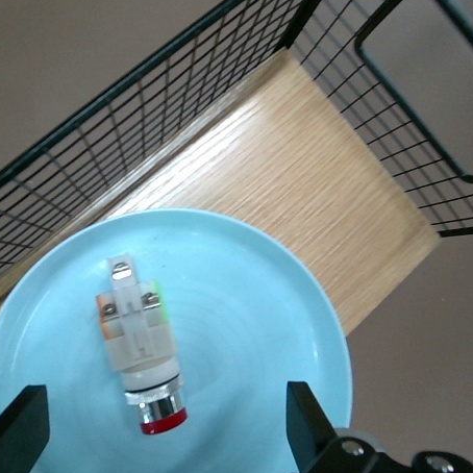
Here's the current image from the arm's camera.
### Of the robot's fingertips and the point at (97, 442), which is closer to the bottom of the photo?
the point at (97, 442)

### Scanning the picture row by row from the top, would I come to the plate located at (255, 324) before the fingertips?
yes

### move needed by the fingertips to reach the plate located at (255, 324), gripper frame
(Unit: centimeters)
4 right, then 1 up, then 6 forward

